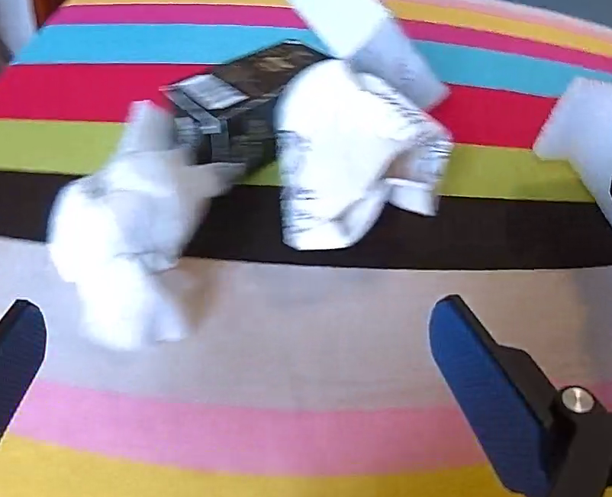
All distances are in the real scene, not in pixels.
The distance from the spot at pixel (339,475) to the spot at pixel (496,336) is 8 cm.
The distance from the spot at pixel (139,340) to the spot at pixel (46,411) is 4 cm.
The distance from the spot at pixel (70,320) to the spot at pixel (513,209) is 21 cm.
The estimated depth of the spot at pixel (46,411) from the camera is 14 cm.
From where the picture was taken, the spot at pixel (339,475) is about 14 cm away.
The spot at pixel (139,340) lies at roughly 16 cm from the camera.
